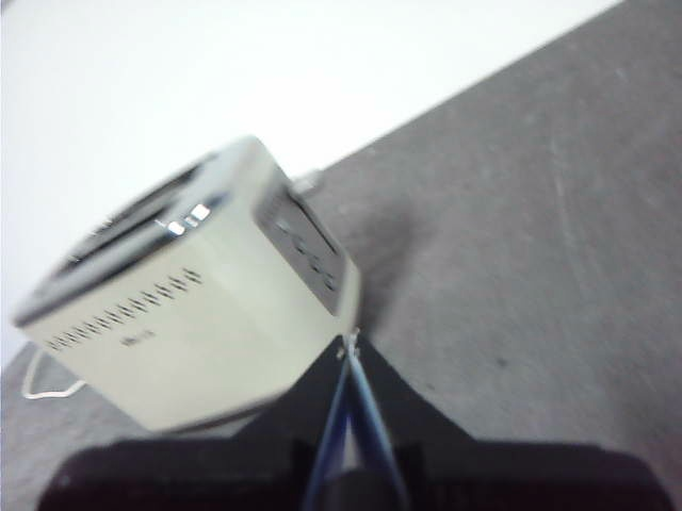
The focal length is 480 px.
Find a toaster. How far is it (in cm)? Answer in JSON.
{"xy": [203, 319], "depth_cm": 34.7}
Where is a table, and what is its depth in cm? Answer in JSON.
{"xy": [533, 245], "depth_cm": 38.5}
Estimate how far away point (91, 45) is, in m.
0.737
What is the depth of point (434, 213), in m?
0.508
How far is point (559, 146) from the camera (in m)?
0.472
